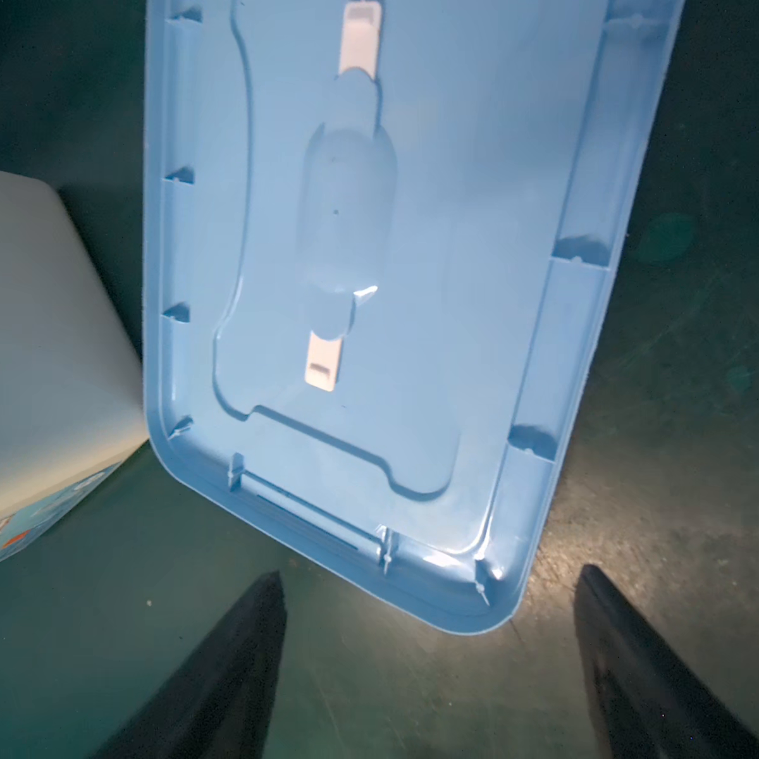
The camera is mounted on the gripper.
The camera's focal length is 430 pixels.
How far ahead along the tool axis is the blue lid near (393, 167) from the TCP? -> About 14.1 cm
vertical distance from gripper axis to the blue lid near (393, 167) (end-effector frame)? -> 7.0 cm up
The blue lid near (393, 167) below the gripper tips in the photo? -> No
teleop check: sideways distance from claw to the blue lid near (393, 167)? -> 0.9 cm to the left
